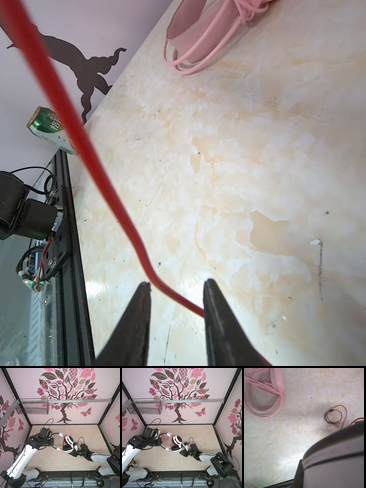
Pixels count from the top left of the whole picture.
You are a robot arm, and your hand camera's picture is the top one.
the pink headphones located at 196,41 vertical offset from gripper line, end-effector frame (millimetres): up: 112
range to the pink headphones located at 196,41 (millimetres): 290
